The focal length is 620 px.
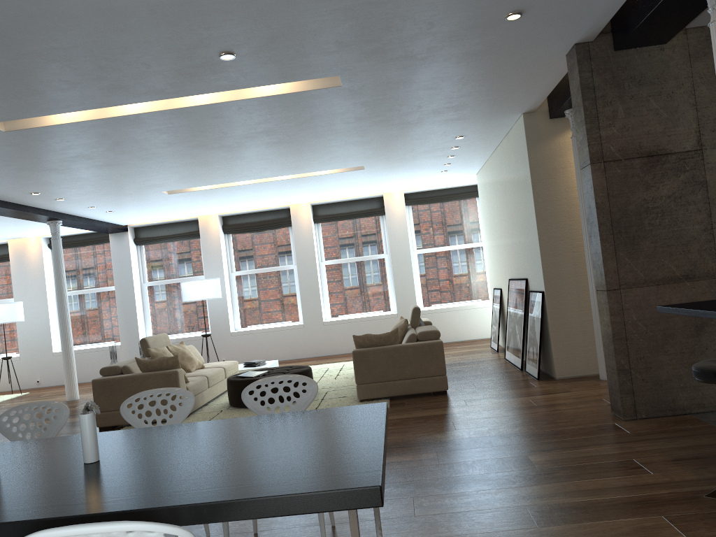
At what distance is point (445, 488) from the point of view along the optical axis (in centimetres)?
378

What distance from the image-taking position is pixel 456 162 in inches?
376

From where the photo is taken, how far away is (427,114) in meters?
6.53

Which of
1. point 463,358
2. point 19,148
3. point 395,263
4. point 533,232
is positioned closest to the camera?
point 19,148

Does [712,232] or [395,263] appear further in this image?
[395,263]

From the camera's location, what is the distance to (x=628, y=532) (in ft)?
9.48

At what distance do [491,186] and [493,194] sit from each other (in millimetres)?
169

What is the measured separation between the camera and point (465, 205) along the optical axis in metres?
12.3

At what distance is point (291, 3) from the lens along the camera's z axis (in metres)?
3.67

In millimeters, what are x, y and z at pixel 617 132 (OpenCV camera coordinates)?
(2040, -1071, 4882)

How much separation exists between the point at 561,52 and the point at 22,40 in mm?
3952

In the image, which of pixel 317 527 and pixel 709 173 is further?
pixel 709 173

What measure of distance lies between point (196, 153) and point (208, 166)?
77 centimetres

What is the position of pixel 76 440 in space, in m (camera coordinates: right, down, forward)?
(-1.29, 0.79, 2.84)

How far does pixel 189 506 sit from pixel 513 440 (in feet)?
11.1

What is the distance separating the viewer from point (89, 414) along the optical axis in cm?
238

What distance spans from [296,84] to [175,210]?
638 centimetres

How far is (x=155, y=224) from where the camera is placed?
12583mm

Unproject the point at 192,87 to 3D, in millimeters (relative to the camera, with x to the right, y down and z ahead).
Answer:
(-1305, -1432, 4893)

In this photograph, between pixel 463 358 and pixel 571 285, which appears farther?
pixel 463 358

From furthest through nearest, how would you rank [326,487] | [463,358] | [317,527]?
[463,358]
[317,527]
[326,487]

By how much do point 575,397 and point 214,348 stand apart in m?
7.14

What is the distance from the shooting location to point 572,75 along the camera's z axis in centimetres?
508
